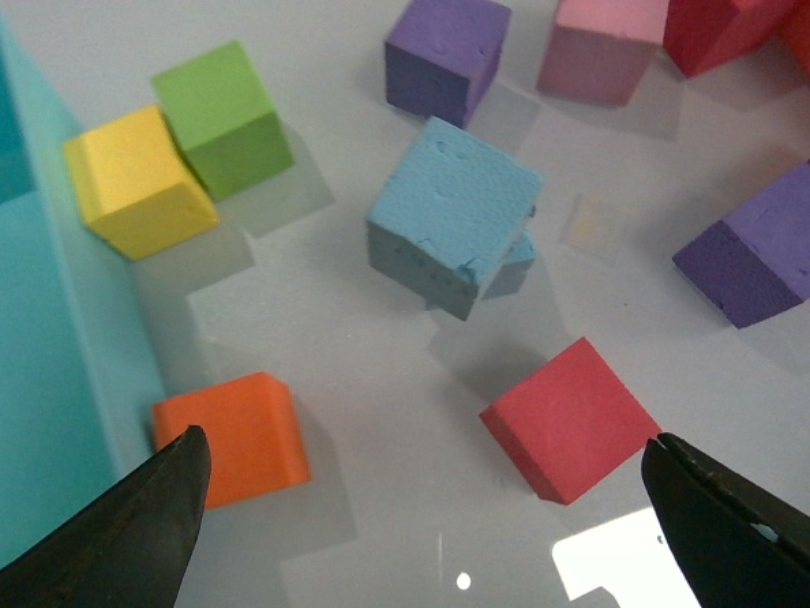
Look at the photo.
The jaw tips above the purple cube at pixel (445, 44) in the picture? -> No.
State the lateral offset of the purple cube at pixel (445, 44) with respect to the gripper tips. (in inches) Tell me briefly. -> Best guess: 1.4 in right.
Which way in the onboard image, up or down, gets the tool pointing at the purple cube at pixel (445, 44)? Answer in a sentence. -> That's a move up.
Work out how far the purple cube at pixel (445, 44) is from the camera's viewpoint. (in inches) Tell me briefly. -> Close to 13.1 in.
